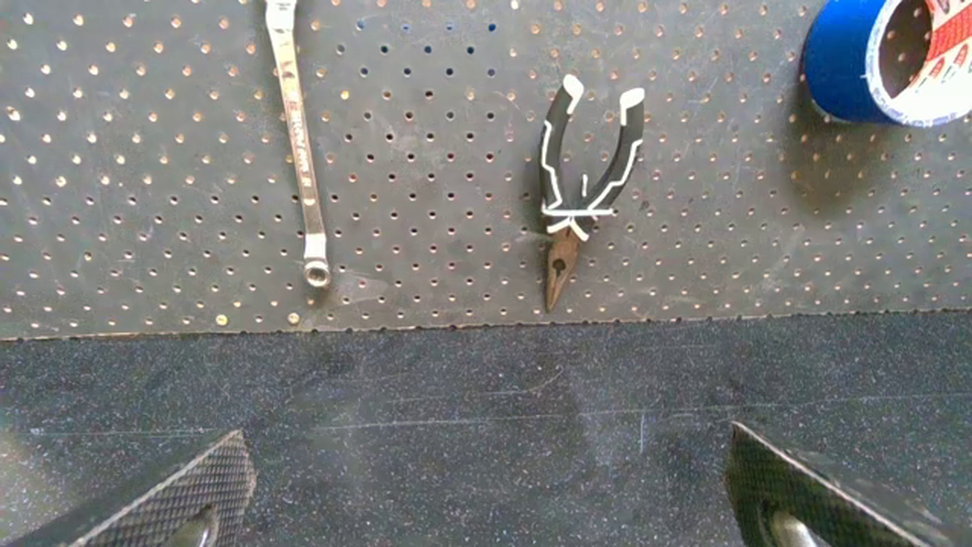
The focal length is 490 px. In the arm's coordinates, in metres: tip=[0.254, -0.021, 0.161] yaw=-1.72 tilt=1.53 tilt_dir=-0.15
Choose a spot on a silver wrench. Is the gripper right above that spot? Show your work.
Silver wrench: pixel (284, 46)
Where the gripper would land: below the picture
Offset right in the picture ≈ -0.124 m
Offset up in the picture ≈ 0.224 m
Picture right, in the arm's axes = (cos(yaw), sin(yaw)) = (cos(-1.72), sin(-1.72)) = (-0.149, -0.989)
Picture up, in the arm's axes = (-sin(yaw), cos(yaw)) = (0.989, -0.149)
Move = offset right × picture right + offset up × picture up = -0.124 × (-0.149, -0.989) + 0.224 × (0.989, -0.149) = (0.240, 0.089) m
New position = tip + move = (0.254, -0.021) + (0.240, 0.089) = (0.494, 0.068) m
Length of the move = √(0.240² + 0.089²) = 0.256 m
Lined up (within 0.02 m)? 0.256 ≥ 0.02, so no
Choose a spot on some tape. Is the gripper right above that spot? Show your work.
Tape: pixel (872, 85)
Where the gripper would land: below the picture
Offset right in the picture ≈ 0.206 m
Offset up in the picture ≈ 0.239 m
Picture right, in the arm's axes = (cos(yaw), sin(yaw)) = (cos(-1.72), sin(-1.72)) = (-0.149, -0.989)
Picture up, in the arm's axes = (-sin(yaw), cos(yaw)) = (0.989, -0.149)
Move = offset right × picture right + offset up × picture up = 0.206 × (-0.149, -0.989) + 0.239 × (0.989, -0.149) = (0.206, -0.239) m
New position = tip + move = (0.254, -0.021) + (0.206, -0.239) = (0.460, -0.260) m
Length of the move = √(0.206² + (-0.239)²) = 0.316 m
Lined up (within 0.02 m)? 0.316 ≥ 0.02, so no
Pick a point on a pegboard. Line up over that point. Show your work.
Pegboard: pixel (795, 213)
Where the gripper would land: below the picture
Offset right in the picture ≈ 0.218 m
Offset up in the picture ≈ 0.286 m
Picture right, in the arm's axes = (cos(yaw), sin(yaw)) = (cos(-1.72), sin(-1.72)) = (-0.149, -0.989)
Picture up, in the arm's axes = (-sin(yaw), cos(yaw)) = (0.989, -0.149)
Move = offset right × picture right + offset up × picture up = 0.218 × (-0.149, -0.989) + 0.286 × (0.989, -0.149) = (0.250, -0.258) m
New position = tip + move = (0.254, -0.021) + (0.250, -0.258) = (0.504, -0.279) m
Length of the move = √(0.250² + (-0.258)²) = 0.359 m
Lined up before moving (within 0.02 m)? 0.359 ≥ 0.02, so no
